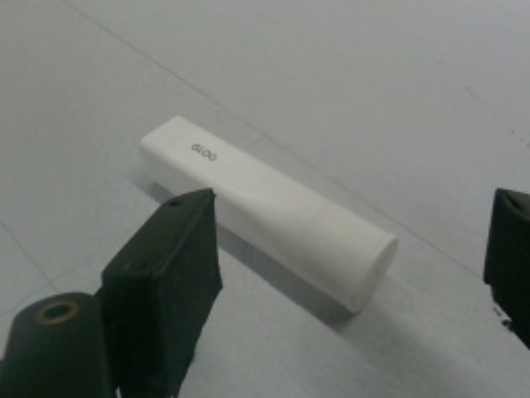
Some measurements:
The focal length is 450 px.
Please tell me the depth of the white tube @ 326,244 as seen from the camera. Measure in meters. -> About 0.124 meters
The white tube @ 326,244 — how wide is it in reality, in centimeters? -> About 2.3 centimeters
